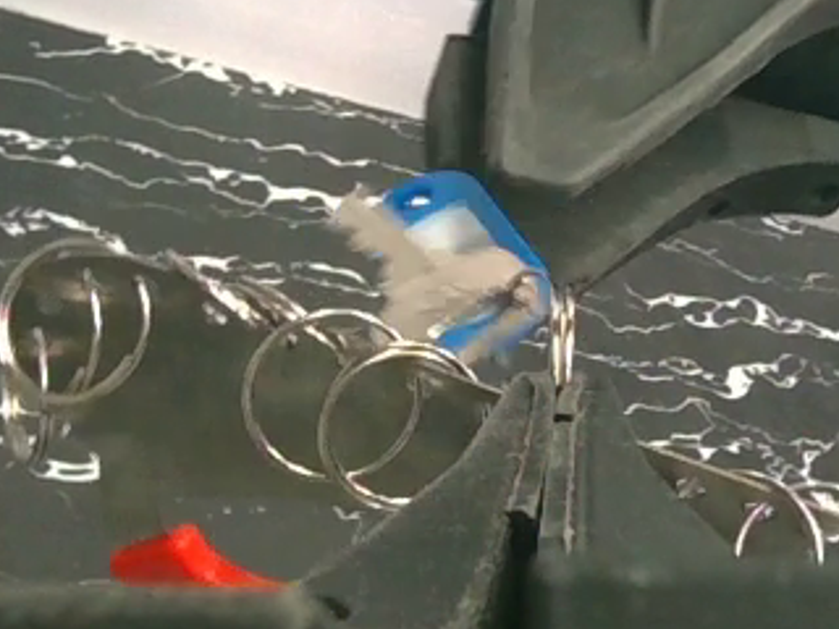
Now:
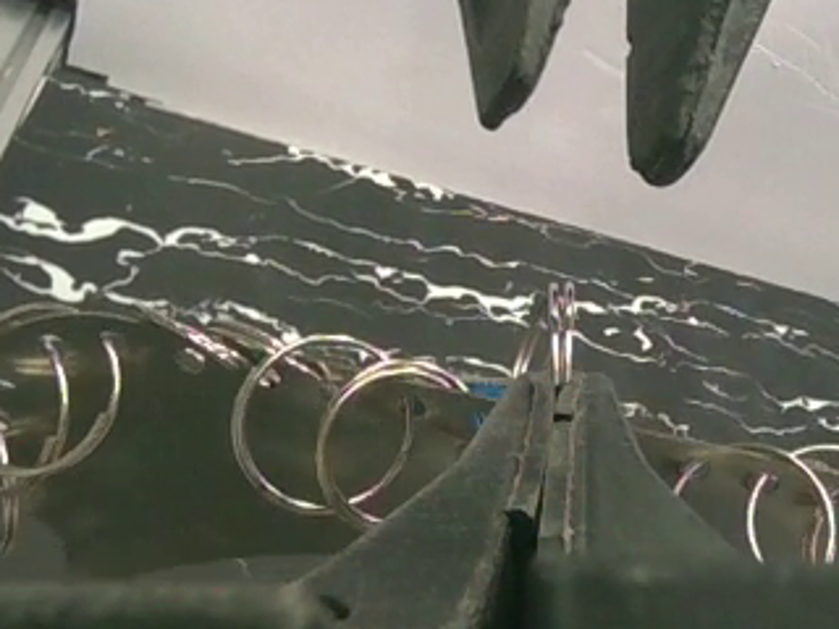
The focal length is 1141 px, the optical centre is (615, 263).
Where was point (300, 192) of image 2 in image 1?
[121, 88]
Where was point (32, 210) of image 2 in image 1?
out of view
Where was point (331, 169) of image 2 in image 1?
[157, 62]
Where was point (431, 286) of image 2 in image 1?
[272, 188]
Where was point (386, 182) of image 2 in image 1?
[219, 75]
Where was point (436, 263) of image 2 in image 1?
[277, 163]
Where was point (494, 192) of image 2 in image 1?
[340, 85]
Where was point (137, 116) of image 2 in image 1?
out of view
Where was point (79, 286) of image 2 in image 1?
out of view
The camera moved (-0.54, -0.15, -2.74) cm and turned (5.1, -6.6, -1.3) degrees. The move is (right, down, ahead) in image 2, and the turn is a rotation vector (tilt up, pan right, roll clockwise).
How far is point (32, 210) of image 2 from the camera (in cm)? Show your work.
Match in image 1: out of view, so can't triangulate
Depth by eye: about 51.8 cm
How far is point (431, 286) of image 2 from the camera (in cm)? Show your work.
Match in image 1: (272, 188)
Lens distortion: small
Corrected for the turn = (272, 188) rotated by (-5.1, 6.6, 1.3) degrees = (412, 284)
Shift in x = 412 - 431 = -19 px
Pixels from centre = 412 - 615 = -203 px
Depth = (focal length * move right - pixels from centre * move ahead) / shift = (1141 * (-0.54) - (-203) * (-2.74)) / (-19) = (-616.14 - 556.22) / (-19) = -1172.36 / (-19) = 61.7 cm
